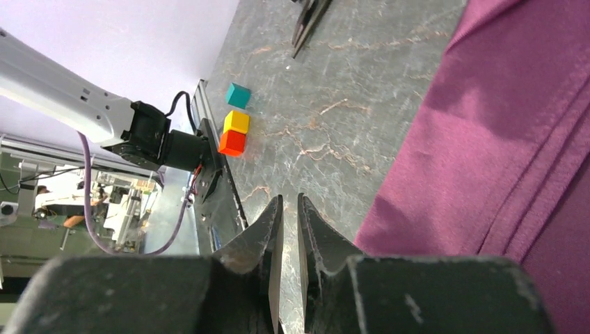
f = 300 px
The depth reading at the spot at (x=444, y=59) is 16 centimeters.
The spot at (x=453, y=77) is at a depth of 15 centimeters.
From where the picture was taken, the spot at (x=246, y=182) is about 36 centimeters away.
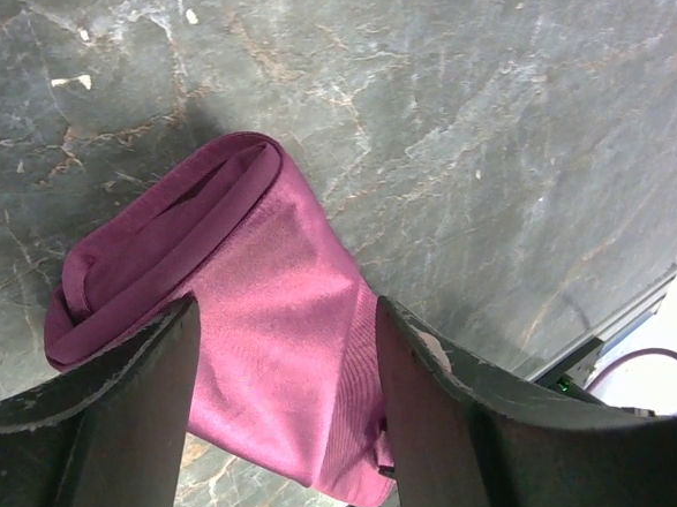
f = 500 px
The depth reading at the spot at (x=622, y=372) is 73 centimeters.
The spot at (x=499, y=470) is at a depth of 6 centimeters.
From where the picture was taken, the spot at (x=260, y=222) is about 14 centimeters away.
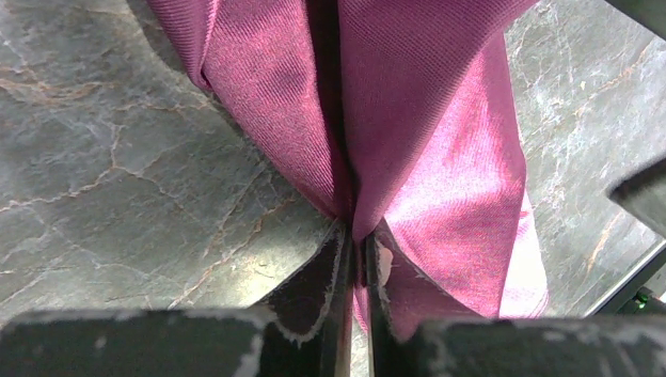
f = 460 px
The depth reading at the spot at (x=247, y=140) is 12 centimeters.
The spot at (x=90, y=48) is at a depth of 9 centimeters.
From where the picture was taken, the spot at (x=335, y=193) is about 13 centimeters away.
